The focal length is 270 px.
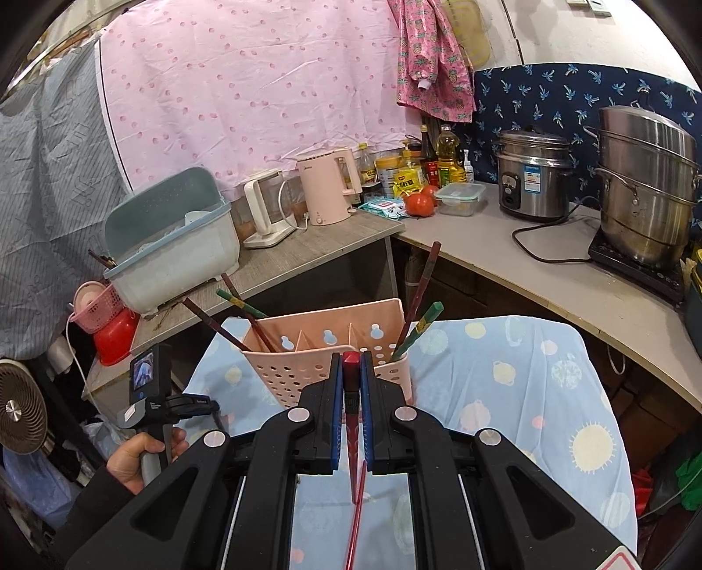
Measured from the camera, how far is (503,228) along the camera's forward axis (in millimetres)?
656

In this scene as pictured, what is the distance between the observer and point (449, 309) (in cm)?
89.2

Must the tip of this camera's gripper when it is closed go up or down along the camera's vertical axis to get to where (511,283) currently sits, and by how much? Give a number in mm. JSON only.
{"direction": "up", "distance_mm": 60}

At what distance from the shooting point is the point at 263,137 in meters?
0.778

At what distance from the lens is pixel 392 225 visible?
2.421ft

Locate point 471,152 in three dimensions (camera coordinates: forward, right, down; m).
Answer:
(1.049, 0.546, -0.660)

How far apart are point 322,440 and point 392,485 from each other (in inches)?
10.12

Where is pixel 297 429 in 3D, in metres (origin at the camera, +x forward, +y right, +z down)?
(0.070, -0.016, 0.038)

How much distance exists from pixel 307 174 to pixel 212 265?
39.5cm

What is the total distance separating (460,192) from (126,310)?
111.9 centimetres

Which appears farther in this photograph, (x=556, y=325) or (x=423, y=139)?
(x=423, y=139)

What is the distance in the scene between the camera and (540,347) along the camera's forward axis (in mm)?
337

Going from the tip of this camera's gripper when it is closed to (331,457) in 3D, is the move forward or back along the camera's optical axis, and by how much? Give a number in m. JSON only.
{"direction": "back", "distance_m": 0.066}

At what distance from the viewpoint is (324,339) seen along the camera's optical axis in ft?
1.117

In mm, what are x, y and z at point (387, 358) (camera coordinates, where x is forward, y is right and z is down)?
(351, 45, 84)

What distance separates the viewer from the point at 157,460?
0.212m

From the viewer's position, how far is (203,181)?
663 millimetres

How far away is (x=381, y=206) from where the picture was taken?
862 millimetres

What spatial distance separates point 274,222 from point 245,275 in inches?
8.97

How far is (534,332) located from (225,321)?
632 mm

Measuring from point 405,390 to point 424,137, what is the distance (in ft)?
3.274

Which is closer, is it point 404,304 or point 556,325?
point 556,325

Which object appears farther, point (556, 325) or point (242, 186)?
point (242, 186)

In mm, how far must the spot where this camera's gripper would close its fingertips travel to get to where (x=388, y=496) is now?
222

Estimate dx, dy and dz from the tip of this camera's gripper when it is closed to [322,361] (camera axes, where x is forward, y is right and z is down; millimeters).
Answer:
(143, -33, 31)

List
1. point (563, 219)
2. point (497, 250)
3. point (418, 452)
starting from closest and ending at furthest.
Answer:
point (418, 452) → point (497, 250) → point (563, 219)

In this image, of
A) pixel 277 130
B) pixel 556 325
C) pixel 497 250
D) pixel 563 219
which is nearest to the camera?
pixel 556 325
